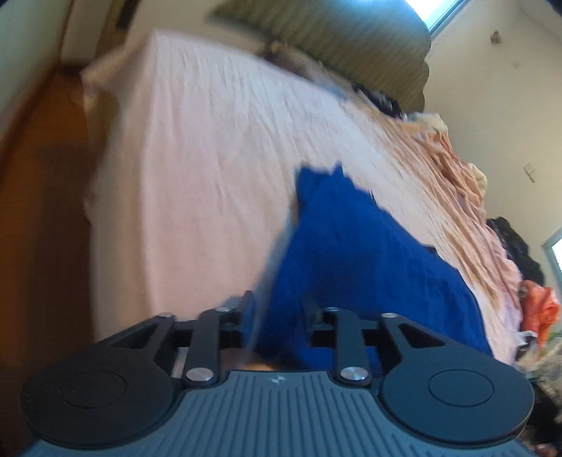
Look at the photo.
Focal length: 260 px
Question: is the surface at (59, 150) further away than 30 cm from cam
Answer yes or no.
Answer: yes

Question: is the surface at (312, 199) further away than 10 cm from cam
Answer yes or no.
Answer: yes

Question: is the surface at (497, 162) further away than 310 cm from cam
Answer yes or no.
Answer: no

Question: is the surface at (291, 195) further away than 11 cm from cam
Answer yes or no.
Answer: yes

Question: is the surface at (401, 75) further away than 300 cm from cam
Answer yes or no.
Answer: no

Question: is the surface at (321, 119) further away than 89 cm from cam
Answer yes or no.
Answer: no

